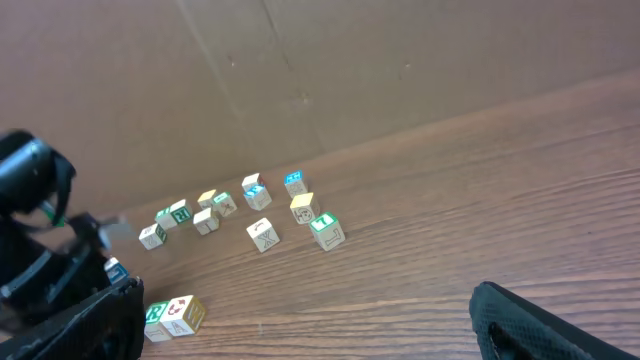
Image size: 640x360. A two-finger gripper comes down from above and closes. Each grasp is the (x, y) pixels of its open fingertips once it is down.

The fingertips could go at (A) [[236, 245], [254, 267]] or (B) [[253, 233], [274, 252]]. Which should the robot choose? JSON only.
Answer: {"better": "B", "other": "misses"}

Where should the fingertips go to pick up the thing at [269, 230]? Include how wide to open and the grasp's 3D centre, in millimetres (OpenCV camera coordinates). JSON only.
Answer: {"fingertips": [[249, 250], [282, 229]], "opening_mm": 52, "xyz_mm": [-70, 85, 448]}

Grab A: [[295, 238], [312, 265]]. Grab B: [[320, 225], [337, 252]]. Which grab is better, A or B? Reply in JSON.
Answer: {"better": "B", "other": "misses"}

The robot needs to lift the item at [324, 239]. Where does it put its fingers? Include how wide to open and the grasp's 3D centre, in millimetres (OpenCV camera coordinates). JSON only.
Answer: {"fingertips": [[308, 235], [352, 240]], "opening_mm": 65, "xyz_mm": [15, 73, 399]}

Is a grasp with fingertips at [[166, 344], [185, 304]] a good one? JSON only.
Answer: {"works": true}

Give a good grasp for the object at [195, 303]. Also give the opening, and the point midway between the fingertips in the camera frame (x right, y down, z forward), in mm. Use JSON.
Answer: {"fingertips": [[142, 337], [203, 326]], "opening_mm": 86, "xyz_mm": [-163, 172, 362]}

